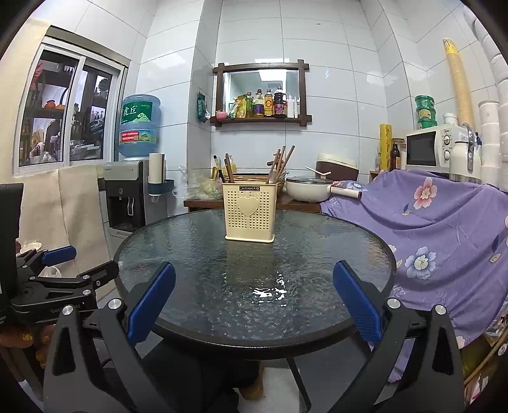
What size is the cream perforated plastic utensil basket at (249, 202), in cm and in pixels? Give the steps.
Physical size ≈ 15.8 cm
Edges: (246, 240), (250, 182)
Size in the image = √((250 − 246)² + (240 − 182)²) = 58 px
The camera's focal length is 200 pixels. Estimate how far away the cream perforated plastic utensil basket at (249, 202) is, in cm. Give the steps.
Depth = focal length × physical size / size in the image = 200 × 15.8 / 58 = 54.5 cm
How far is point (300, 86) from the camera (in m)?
1.278
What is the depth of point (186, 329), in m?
0.204
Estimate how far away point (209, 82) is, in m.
1.326
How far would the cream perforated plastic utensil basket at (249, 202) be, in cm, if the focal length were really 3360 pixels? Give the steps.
Depth = focal length × physical size / size in the image = 3360 × 15.8 / 58 = 915.3 cm
